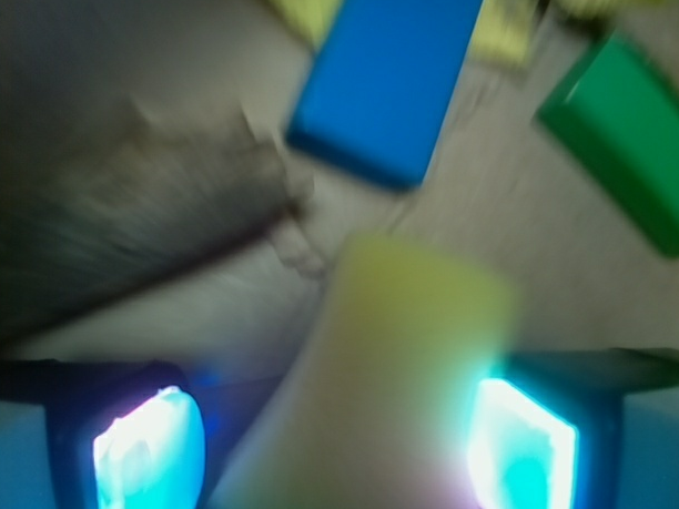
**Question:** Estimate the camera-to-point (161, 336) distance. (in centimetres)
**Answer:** 7.6 cm

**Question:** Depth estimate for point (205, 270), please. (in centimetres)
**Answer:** 7.8 cm

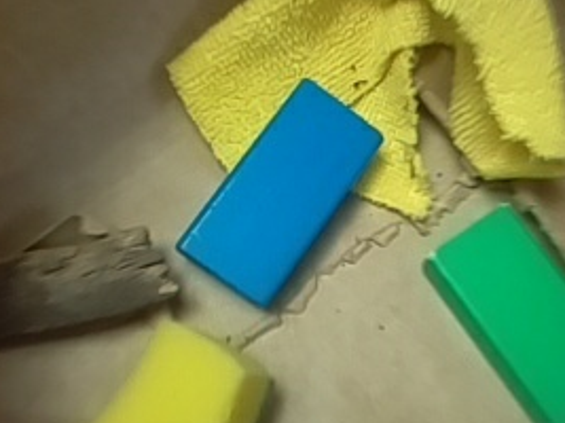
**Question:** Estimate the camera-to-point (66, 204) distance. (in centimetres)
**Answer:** 21.2 cm

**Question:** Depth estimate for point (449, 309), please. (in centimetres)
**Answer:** 20.2 cm

